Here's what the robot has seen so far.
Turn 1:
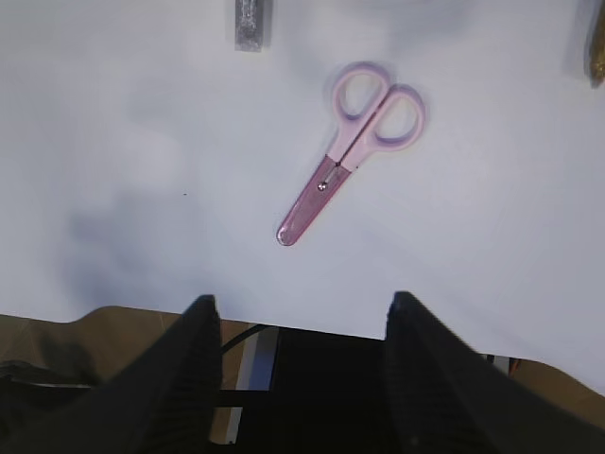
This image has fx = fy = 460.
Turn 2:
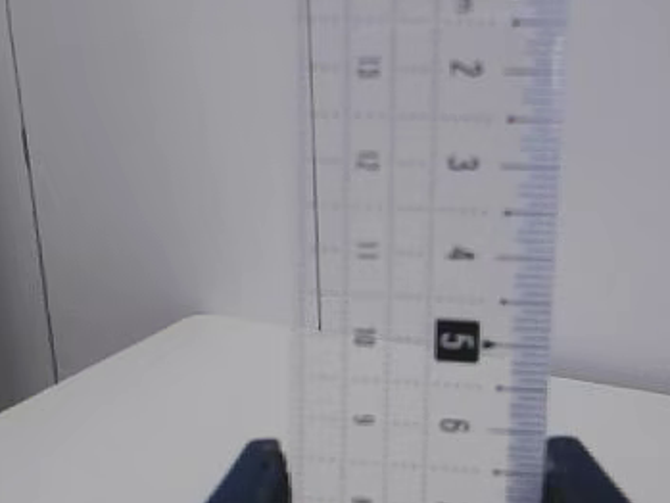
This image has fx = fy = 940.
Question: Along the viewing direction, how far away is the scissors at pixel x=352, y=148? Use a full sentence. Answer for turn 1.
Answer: The scissors at pixel x=352, y=148 appear at a camera distance of 26.0cm.

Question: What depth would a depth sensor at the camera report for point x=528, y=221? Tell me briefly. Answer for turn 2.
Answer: The estimated depth of point x=528, y=221 from the camera is 10.2cm.

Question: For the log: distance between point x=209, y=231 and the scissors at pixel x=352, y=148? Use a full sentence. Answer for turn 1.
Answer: The estimated distance from the scissors at pixel x=352, y=148 to point x=209, y=231 is 12.0cm.

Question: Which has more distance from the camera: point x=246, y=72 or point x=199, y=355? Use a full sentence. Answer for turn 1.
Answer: Looking at point x=199, y=355 and point x=246, y=72, the one further back is point x=246, y=72.

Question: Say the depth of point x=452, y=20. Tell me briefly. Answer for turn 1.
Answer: The camera depth at point x=452, y=20 is 22.7cm.

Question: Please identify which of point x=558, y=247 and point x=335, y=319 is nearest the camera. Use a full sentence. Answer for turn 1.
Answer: Of point x=558, y=247 and point x=335, y=319, the lower depth value goes to point x=558, y=247.

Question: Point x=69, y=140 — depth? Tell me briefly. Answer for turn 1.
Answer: Along the camera's viewing axis, point x=69, y=140 is 32.0cm out.

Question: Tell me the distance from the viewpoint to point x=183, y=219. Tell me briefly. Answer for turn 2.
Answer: The camera sees point x=183, y=219 at a depth of 117.6cm.

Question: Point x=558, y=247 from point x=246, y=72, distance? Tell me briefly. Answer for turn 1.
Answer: The 3D distance between point x=558, y=247 and point x=246, y=72 comes to 20.0cm.

